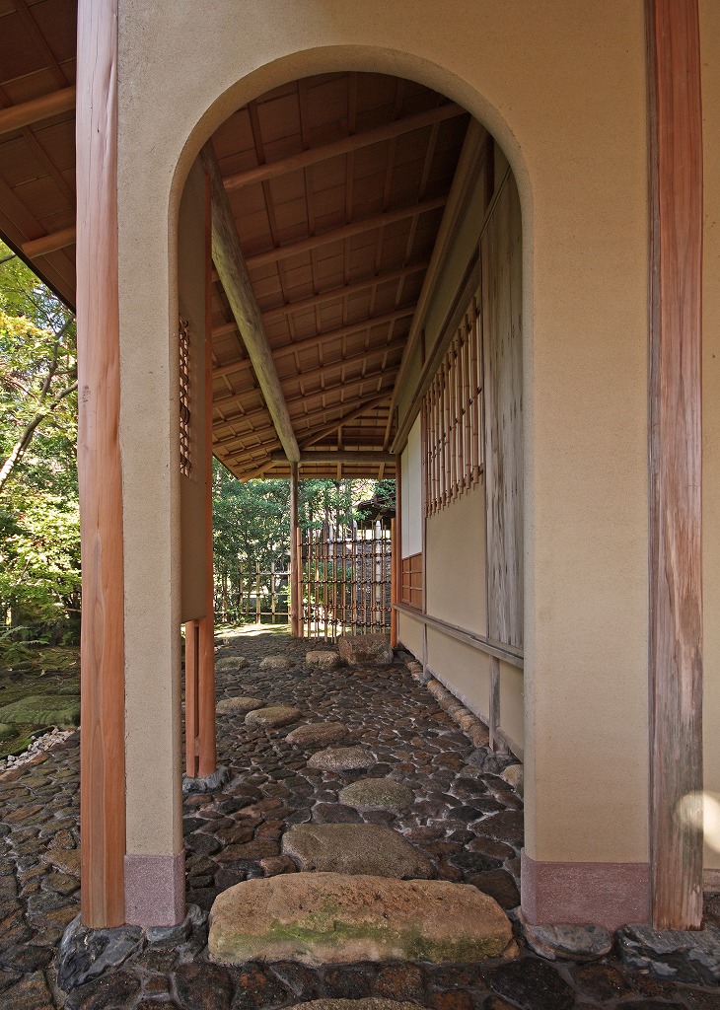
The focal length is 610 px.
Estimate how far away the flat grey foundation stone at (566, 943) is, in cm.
208.0
